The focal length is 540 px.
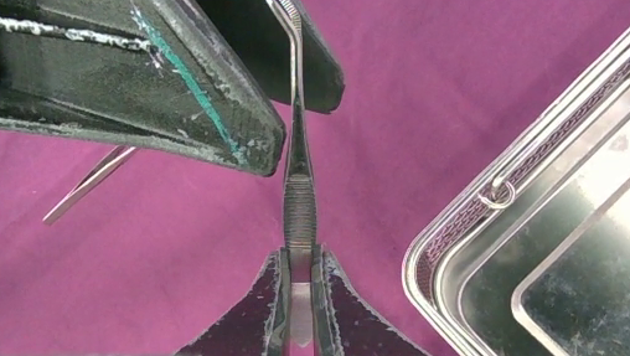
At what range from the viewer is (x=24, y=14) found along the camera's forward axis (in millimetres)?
116

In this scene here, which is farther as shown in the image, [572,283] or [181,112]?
[572,283]

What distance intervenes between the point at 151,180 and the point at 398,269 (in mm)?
234

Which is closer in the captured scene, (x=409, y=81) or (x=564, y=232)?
(x=564, y=232)

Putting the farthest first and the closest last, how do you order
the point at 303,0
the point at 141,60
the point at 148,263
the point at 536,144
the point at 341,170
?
the point at 303,0, the point at 148,263, the point at 341,170, the point at 536,144, the point at 141,60

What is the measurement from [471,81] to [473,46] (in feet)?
0.10

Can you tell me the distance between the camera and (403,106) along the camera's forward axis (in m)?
0.40

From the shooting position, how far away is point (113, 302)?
1.396 feet

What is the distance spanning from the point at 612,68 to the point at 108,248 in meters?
0.39

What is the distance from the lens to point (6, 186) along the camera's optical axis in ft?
1.74

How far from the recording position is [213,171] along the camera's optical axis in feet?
1.45

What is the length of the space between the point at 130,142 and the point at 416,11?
13.97 inches

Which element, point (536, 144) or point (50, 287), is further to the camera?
point (50, 287)

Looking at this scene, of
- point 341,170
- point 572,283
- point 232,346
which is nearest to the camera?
point 232,346

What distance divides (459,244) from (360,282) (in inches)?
3.41

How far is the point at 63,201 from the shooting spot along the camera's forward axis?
0.49 meters

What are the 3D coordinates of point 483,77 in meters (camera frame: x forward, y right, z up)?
(0.386, 0.119, 0.071)

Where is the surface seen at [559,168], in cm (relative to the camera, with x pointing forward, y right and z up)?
(31.9, 14.5, 0.6)

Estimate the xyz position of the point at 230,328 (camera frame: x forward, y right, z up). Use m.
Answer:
(0.090, -0.014, -0.026)

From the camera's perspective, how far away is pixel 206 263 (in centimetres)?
40.8

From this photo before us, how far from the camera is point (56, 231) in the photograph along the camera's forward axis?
48.2cm

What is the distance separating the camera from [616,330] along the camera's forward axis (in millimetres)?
287

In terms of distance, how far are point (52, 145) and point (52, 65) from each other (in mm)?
456
